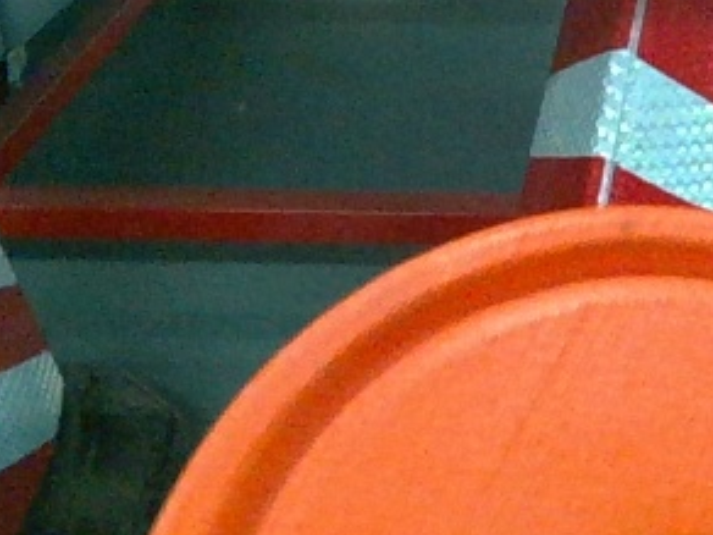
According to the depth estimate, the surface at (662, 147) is 21.3in from the camera.
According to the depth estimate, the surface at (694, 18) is 20.1in from the camera.
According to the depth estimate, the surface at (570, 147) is 23.0in from the camera.
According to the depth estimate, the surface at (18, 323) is 28.7in from the camera.
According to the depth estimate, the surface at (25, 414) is 28.8in from the camera.
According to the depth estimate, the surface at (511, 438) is 3.9in from the camera.
